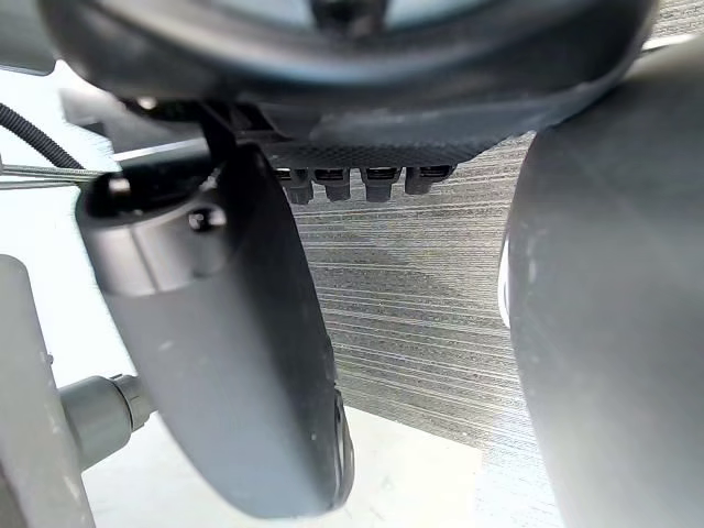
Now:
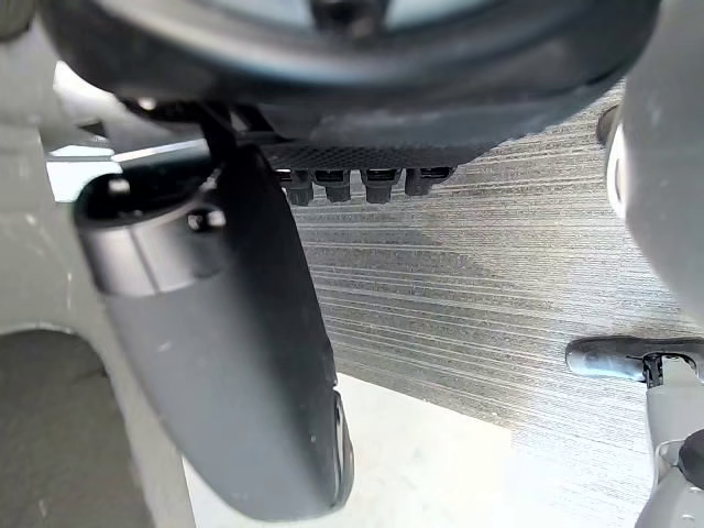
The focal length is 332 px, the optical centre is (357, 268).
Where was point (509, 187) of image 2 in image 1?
[470, 209]
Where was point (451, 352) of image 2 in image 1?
[420, 372]
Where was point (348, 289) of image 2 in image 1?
hidden
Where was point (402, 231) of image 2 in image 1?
[369, 250]
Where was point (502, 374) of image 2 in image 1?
[470, 394]
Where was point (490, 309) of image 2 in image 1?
[456, 329]
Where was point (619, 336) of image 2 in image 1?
hidden
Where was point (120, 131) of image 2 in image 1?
on the gripper
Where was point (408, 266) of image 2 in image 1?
[376, 286]
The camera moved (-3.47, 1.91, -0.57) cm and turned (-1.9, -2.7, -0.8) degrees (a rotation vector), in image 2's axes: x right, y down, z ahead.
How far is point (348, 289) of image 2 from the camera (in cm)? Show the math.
Same point in image 1: hidden, so can't triangulate
Estimated depth ≈ 79.3 cm
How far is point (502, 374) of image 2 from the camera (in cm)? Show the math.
Same point in image 1: (470, 394)
Lens distortion: small
With the camera's turn undone = (470, 394) rotated by (1.9, 2.7, 0.8) degrees = (485, 385)
Shift in x = 485 − 502 = -17 px
Pixels from centre = 485 − 357 = 128 px
Depth = (focal length × move right − pixels from centre × move ahead) / shift = (332 × (-3.47) − 128 × (-0.57)) / (-17) = (-1152.04 − (-72.96)) / (-17) = -1079.08 / (-17) = 63.5 cm
